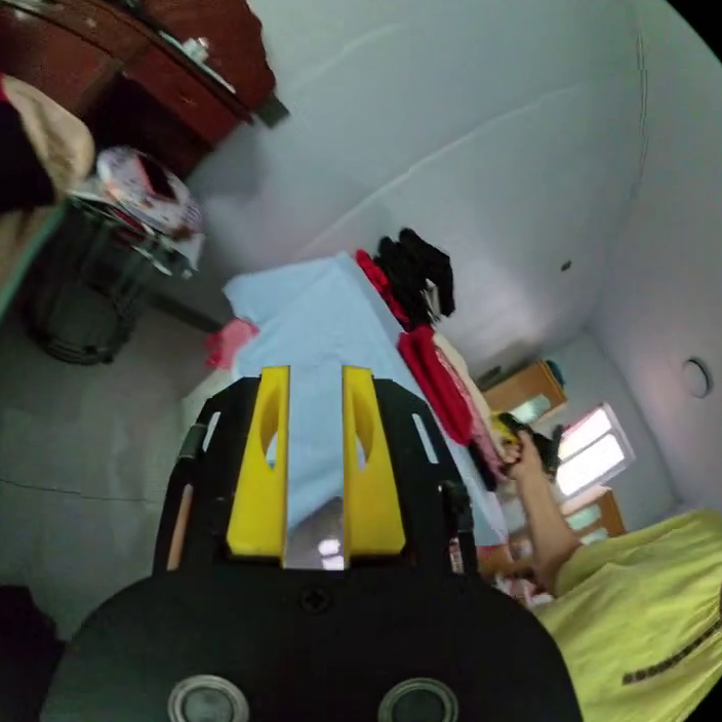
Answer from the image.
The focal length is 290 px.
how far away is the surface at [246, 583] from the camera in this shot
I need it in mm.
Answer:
Approx. 43 mm
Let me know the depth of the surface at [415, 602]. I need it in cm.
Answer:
Approx. 4.5 cm
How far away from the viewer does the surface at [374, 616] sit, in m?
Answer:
Approx. 0.042 m
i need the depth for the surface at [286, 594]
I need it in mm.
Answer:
Approx. 43 mm
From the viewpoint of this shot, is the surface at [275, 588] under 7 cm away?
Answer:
Yes
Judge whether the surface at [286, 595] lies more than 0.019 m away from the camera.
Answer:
Yes
